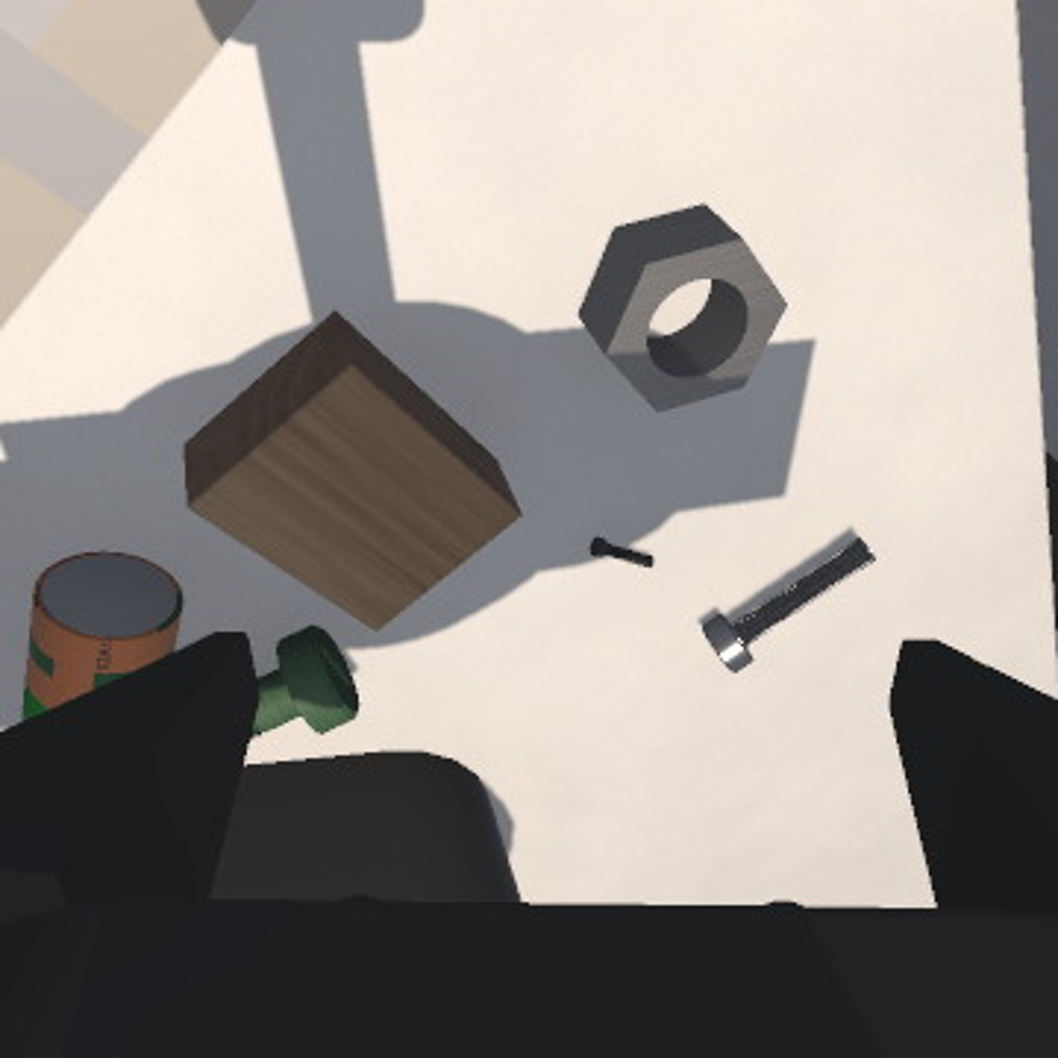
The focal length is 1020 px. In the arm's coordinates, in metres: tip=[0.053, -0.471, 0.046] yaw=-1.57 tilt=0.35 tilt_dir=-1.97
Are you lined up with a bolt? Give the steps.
Bolt: pixel (621, 553)
Spot straight below the gripper: (447, 380)
Offset right in the picture ≈ 0.037 m
Offset up in the picture ≈ -0.052 m
Picture right, in the arm's axes = (cos(yaw), sin(yaw)) = (cos(-1.57), sin(-1.57)) = (0.001, -1.000)
Picture up, in the arm's axes = (-sin(yaw), cos(yaw)) = (1.000, 0.001)
Move = offset right × picture right + offset up × picture up = 0.037 × (0.001, -1.000) + (-0.052) × (1.000, 0.001) = (-0.052, -0.037) m
New position = tip + move = (0.053, -0.471) + (-0.052, -0.037) = (0.001, -0.508) m
Distance to move = √((-0.052)² + (-0.037)²) = 0.064 m
Lined up (within 0.02 m)? 0.064 ≥ 0.02, so no
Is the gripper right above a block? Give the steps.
Block: pixel (348, 477)
Spot straight below the gripper: (447, 380)
Offset right in the picture ≈ -0.023 m
Offset up in the picture ≈ -0.004 m
Picture right, in the arm's axes = (cos(yaw), sin(yaw)) = (cos(-1.57), sin(-1.57)) = (0.001, -1.000)
Picture up, in the arm's axes = (-sin(yaw), cos(yaw)) = (1.000, 0.001)
Move = offset right × picture right + offset up × picture up = -0.023 × (0.001, -1.000) + (-0.004) × (1.000, 0.001) = (-0.004, 0.023) m
New position = tip + move = (0.053, -0.471) + (-0.004, 0.023) = (0.049, -0.448) m
Distance to move = √((-0.004)² + 0.023²) = 0.023 m
Lined up (within 0.02 m)? 0.023 ≥ 0.02, so no
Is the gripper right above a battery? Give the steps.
Battery: pixel (95, 624)
Spot straight below the gripper: (447, 380)
Offset right in the picture ≈ -0.072 m
Offset up in the picture ≈ -0.025 m
Picture right, in the arm's axes = (cos(yaw), sin(yaw)) = (cos(-1.57), sin(-1.57)) = (0.001, -1.000)
Picture up, in the arm's axes = (-sin(yaw), cos(yaw)) = (1.000, 0.001)
Move = offset right × picture right + offset up × picture up = -0.072 × (0.001, -1.000) + (-0.025) × (1.000, 0.001) = (-0.025, 0.072) m
New position = tip + move = (0.053, -0.471) + (-0.025, 0.072) = (0.028, -0.399) m
Distance to move = √((-0.025)² + 0.072²) = 0.076 m
Lined up (within 0.02 m)? 0.076 ≥ 0.02, so no
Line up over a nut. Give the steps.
Nut: pixel (709, 336)
Spot straight below the gripper: (447, 380)
Offset right in the picture ≈ 0.052 m
Offset up in the picture ≈ 0.006 m
Picture right, in the arm's axes = (cos(yaw), sin(yaw)) = (cos(-1.57), sin(-1.57)) = (0.001, -1.000)
Picture up, in the arm's axes = (-sin(yaw), cos(yaw)) = (1.000, 0.001)
Move = offset right × picture right + offset up × picture up = 0.052 × (0.001, -1.000) + 0.006 × (1.000, 0.001) = (0.006, -0.052) m
New position = tip + move = (0.053, -0.471) + (0.006, -0.052) = (0.059, -0.523) m
Distance to move = √(0.006² + (-0.052)²) = 0.052 m
Lined up before moving (within 0.02 m)? 0.052 ≥ 0.02, so no
